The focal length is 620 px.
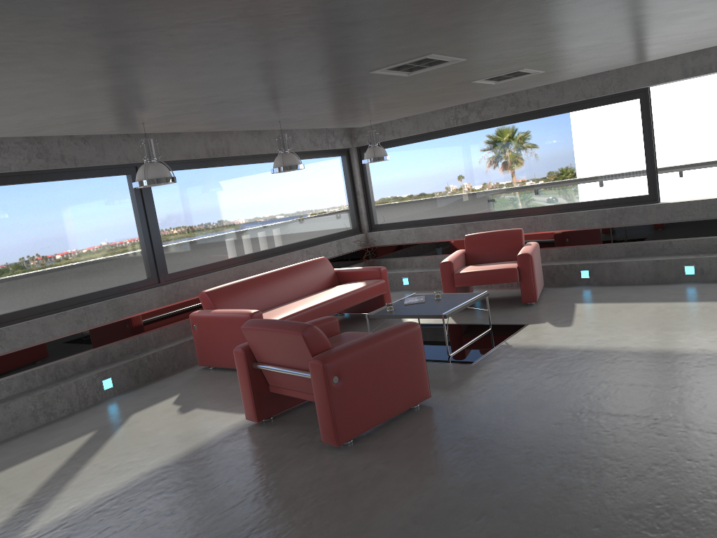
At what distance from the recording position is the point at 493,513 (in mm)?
3245

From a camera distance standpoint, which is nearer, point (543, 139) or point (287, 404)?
point (287, 404)

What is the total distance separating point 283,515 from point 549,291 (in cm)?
582

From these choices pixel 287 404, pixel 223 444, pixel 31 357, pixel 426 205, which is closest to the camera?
pixel 223 444

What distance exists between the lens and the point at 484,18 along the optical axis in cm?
368

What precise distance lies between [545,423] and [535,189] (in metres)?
5.55

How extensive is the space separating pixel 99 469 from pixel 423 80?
13.9ft

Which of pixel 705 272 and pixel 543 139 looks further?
pixel 543 139

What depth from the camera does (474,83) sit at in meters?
6.43

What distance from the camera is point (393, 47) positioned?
13.4 feet

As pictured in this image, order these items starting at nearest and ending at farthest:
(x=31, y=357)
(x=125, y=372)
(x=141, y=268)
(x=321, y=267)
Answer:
(x=31, y=357), (x=125, y=372), (x=141, y=268), (x=321, y=267)

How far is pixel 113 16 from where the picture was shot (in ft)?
8.59

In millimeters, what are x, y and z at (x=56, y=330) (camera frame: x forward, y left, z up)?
(6466, 3146, -638)

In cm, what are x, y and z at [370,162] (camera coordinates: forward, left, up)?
(835, -16, 144)

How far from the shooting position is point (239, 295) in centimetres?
738

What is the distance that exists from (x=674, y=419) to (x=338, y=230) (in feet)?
23.4

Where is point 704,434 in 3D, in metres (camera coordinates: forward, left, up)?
(3.73, -2.08, -1.00)

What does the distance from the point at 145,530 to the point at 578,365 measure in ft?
11.8

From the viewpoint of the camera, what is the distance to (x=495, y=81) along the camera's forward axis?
6.56 meters

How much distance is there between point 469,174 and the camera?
9.72 m

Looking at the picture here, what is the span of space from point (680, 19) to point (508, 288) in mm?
4804

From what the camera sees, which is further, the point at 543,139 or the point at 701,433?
the point at 543,139

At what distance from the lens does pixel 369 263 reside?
1093cm
